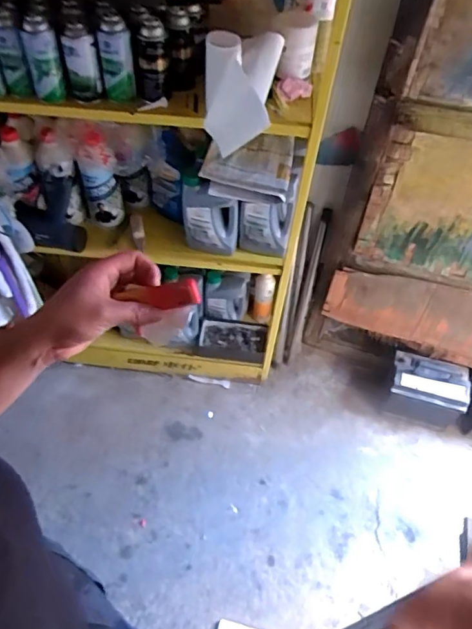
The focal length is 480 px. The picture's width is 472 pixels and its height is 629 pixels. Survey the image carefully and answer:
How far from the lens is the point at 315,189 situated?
1.55 metres

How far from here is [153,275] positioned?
0.49 metres

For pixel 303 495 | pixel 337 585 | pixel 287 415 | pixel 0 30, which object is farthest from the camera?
pixel 287 415

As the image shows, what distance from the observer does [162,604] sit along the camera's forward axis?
130.5cm

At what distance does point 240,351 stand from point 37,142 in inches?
35.13

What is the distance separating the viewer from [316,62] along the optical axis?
3.926 ft

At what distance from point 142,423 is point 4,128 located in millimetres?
978

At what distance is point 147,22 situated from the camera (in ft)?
3.22

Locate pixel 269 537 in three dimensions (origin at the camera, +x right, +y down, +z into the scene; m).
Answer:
(0.104, 0.699, 1.453)

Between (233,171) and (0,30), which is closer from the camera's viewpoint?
(0,30)

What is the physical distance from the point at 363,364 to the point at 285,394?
1.029ft

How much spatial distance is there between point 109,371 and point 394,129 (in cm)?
119.8

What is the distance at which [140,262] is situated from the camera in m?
0.48

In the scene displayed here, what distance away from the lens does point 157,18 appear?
0.99 m

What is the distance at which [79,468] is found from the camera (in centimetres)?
155.9

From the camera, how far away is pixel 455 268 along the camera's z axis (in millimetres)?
1457

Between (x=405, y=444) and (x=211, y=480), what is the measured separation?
0.67 m

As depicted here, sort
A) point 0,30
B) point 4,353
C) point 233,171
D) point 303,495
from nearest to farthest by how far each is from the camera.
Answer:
1. point 4,353
2. point 0,30
3. point 233,171
4. point 303,495

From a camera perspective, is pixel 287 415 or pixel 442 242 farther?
pixel 287 415

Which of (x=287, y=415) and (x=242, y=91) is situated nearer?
(x=242, y=91)

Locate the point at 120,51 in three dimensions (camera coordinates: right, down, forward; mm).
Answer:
(-225, -501, 979)

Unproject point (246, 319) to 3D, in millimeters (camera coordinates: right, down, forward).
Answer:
(38, 22, 1815)

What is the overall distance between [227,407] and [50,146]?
3.305 ft
